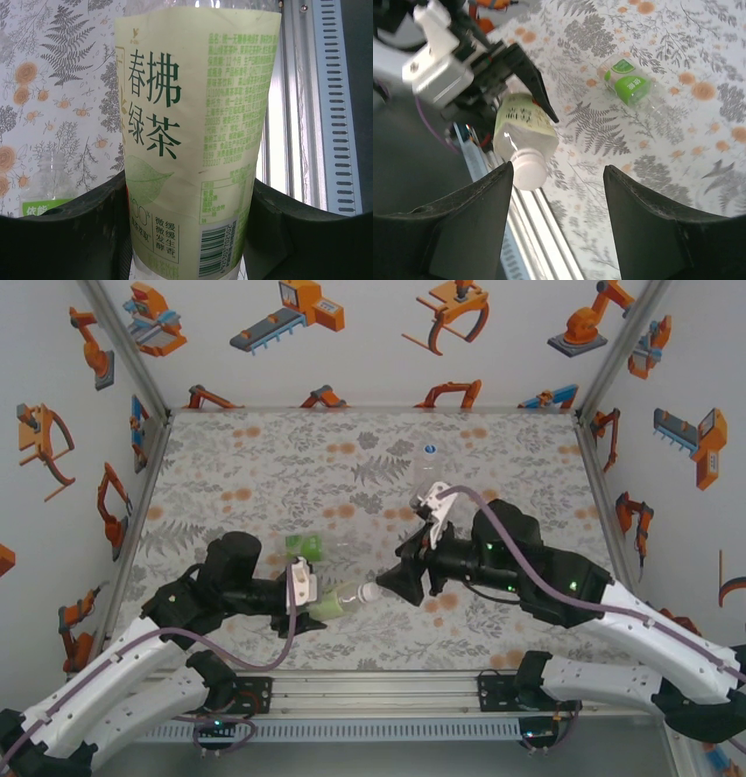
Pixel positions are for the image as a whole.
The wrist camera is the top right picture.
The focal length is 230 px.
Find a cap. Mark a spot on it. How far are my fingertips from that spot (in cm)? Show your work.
Where the fingertips would meet: pixel (558, 168), depth ≈ 14.9 cm
Cap: pixel (529, 169), depth ≈ 18.3 cm
Forward = object depth − fingertip depth = 18.3 − 14.9 = 3.4 cm
Right of the fingertips ≈ -2.3 cm
Down from the fingertips ≈ 0.5 cm
Total distance = √(forward² + right² + down²) = √(3.4² + (-2.3)² + 0.5²) = 4.1 cm
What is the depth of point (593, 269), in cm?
39.6
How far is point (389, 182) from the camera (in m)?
0.573
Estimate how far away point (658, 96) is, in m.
0.475
